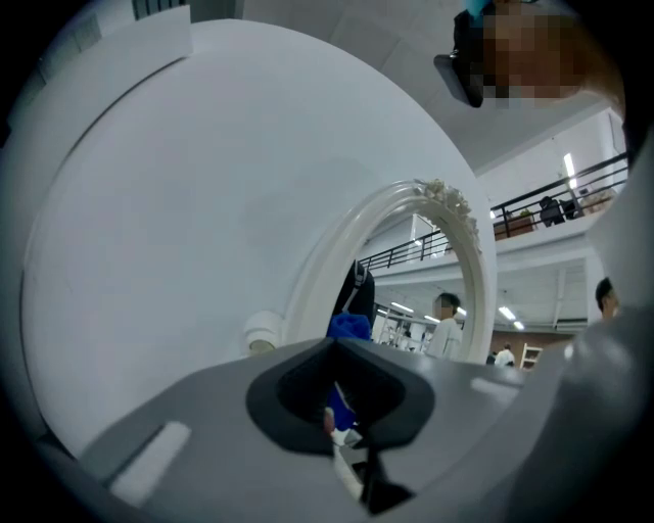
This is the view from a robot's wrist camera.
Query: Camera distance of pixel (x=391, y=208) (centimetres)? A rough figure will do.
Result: Depth: 24cm.
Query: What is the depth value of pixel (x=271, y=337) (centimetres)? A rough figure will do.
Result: It's 16cm away.
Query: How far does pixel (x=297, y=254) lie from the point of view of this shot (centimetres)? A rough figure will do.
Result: Looks like 22cm.
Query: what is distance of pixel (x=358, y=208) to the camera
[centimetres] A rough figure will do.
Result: That's 22cm.
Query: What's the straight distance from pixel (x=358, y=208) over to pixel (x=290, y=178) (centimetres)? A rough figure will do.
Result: Roughly 13cm in a straight line.
